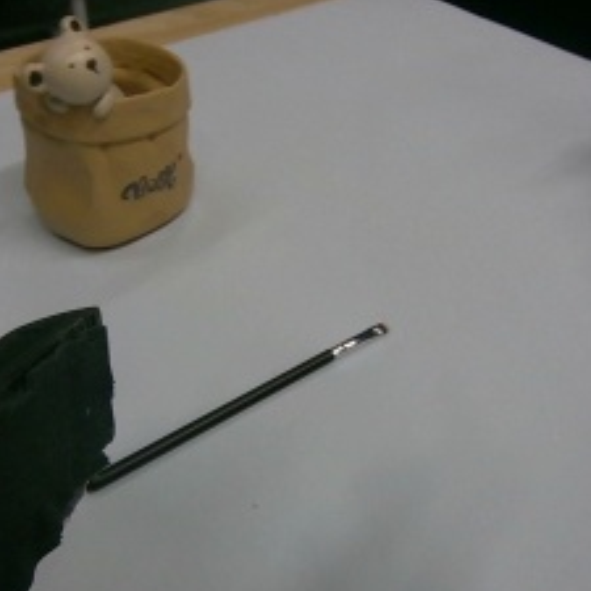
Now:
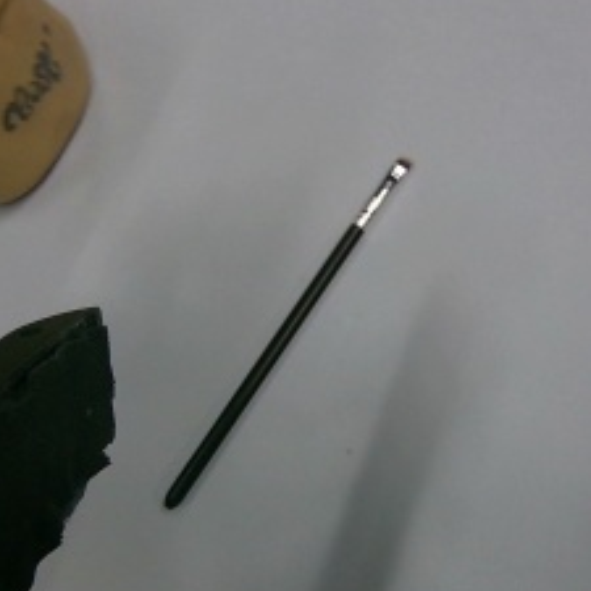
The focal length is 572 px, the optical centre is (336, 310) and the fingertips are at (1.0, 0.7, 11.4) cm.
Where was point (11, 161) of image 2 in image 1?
[110, 220]
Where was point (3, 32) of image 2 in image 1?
[155, 143]
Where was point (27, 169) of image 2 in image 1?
[116, 232]
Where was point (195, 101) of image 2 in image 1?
[252, 241]
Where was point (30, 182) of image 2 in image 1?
[111, 242]
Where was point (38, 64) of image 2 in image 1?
[163, 171]
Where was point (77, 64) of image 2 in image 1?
[185, 187]
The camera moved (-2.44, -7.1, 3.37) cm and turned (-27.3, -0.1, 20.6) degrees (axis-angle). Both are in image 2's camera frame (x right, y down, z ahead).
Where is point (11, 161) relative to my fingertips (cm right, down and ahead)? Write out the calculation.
In image 1: (110, 220)
Lens distortion: small
With the camera's turn undone = (110, 220) rotated by (27.3, 0.1, -20.6) degrees = (-3, 11)
Disparity in y = 11 − 161 = -150 px
Pixels from centre = 11 − 310 = -299 px
Depth = (focal length × move down − pixels from centre × move ahead) / disparity = (572 × (-7.1) − (-299) × 3.37) / (-150) = (-4061.2 − (-1007.63)) / (-150) = -3053.57 / (-150) = 20.4 cm
Right of the camera = (x − centre x) × depth / focal length = (11 − 336) × 20.4 / 572 = -11.6 cm
Down from the camera = (y − centre y) × depth / focal length = (161 − 310) × 20.4 / 572 = -5.3 cm
From the fingertips = (right, down, depth) − fingertips = (-11.6, -5.3, 20.4) − (1.0, 0.7, 11.4) = (-12.6, -6.0, 9.0) cm
Between the fingers? no
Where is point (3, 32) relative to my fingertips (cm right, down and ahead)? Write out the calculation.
In image 1: (155, 143)
Lens distortion: small
With the camera's turn undone = (155, 143) rotated by (27.3, 0.1, -20.6) degrees = (-11, -115)
Disparity in y = -115 − 32 = -147 px
Pixels from centre = -115 − 310 = -425 px
Depth = (focal length × move down − pixels from centre × move ahead) / disparity = (572 × (-7.1) − (-425) × 3.37) / (-147) = (-4061.2 − (-1432.25)) / (-147) = -2628.95 / (-147) = 17.9 cm
Right of the camera = (x − centre x) × depth / focal length = (3 − 336) × 17.9 / 572 = -10.4 cm
Down from the camera = (y − centre y) × depth / focal length = (32 − 310) × 17.9 / 572 = -8.7 cm
From the fingertips = (right, down, depth) − fingertips = (-10.4, -8.7, 17.9) − (1.0, 0.7, 11.4) = (-11.4, -9.4, 6.5) cm
Between the fingers? no
